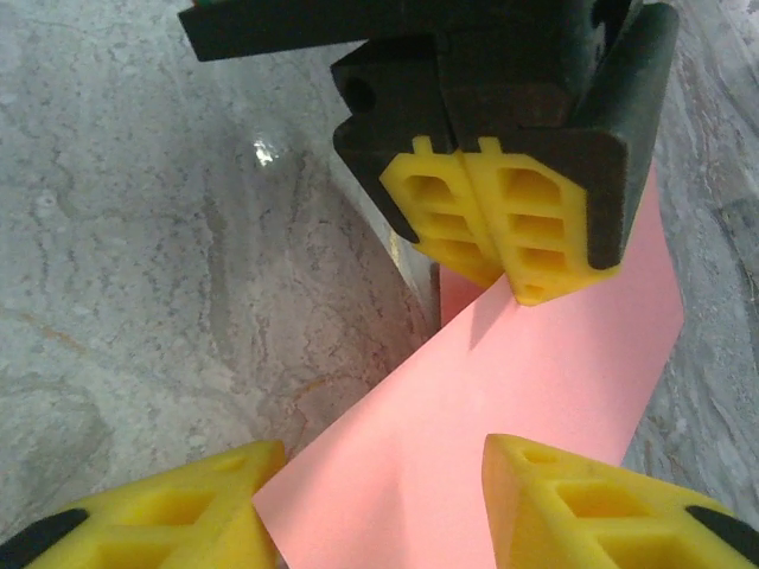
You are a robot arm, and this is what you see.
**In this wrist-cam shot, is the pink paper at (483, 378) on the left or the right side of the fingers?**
right

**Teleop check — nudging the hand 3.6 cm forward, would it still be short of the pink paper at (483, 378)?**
No.

